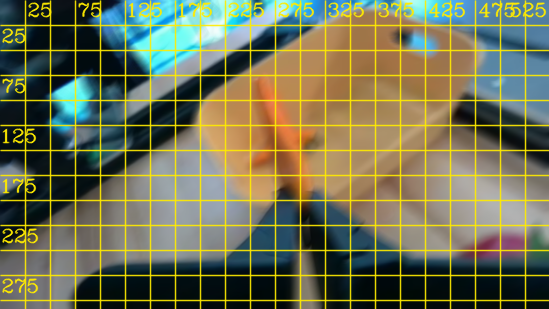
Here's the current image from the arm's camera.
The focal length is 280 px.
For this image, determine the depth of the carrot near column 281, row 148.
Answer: 11 cm
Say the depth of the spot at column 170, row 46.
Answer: 266 cm
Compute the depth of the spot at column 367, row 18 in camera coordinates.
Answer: 27 cm
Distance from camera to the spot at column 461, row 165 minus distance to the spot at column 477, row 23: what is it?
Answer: -143 cm
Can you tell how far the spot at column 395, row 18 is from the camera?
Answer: 25 cm
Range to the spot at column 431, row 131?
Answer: 22 cm
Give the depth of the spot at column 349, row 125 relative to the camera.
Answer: 28 cm
